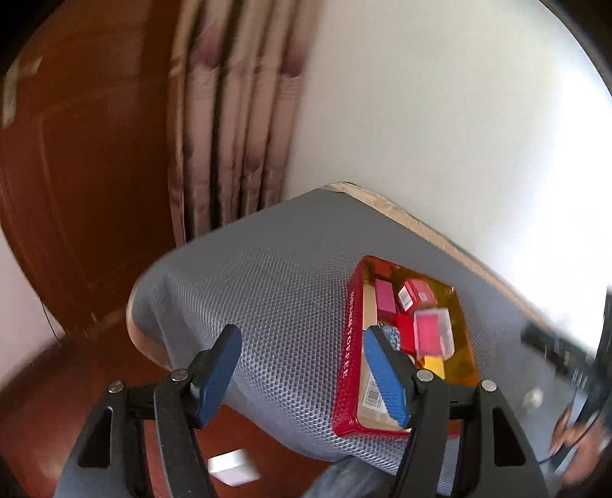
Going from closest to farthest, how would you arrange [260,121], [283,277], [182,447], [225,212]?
[182,447]
[283,277]
[260,121]
[225,212]

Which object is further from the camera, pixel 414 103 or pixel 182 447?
pixel 414 103

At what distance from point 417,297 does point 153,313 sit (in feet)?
1.36

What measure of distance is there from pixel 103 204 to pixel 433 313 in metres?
0.84

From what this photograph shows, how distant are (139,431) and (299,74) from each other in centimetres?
83.9

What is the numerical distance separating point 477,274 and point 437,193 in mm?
250

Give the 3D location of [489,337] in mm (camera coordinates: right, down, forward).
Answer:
(333, 131, 308)

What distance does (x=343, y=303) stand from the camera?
0.32 m

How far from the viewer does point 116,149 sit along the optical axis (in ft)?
1.44

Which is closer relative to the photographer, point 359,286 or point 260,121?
point 359,286

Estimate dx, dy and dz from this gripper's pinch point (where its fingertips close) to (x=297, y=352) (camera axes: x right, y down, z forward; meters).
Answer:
(-0.005, 0.062, 0.115)

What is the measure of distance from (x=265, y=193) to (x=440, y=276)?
648 mm

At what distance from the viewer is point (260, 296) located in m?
0.29

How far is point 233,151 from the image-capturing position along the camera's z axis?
626mm

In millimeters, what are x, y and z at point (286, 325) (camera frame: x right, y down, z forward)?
(-19, 72, 270)

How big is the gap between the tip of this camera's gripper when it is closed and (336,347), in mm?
150

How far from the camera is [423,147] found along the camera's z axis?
530mm

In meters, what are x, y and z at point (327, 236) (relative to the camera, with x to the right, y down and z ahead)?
(0.047, -0.050, 0.431)

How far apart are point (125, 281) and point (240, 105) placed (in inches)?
28.45

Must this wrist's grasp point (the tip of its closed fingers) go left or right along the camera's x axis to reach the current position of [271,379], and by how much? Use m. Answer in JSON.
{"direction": "left", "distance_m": 0.032}

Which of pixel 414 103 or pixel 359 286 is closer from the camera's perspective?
pixel 359 286

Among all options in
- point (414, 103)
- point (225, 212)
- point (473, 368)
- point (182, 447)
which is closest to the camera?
point (182, 447)

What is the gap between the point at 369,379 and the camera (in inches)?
8.84

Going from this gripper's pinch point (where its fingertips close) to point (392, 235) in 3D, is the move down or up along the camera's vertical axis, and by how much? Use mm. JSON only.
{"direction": "up", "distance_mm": 97}

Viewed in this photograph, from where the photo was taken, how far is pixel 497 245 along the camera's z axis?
490 millimetres

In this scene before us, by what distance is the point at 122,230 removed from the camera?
59.8 centimetres

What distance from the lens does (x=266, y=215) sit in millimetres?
441
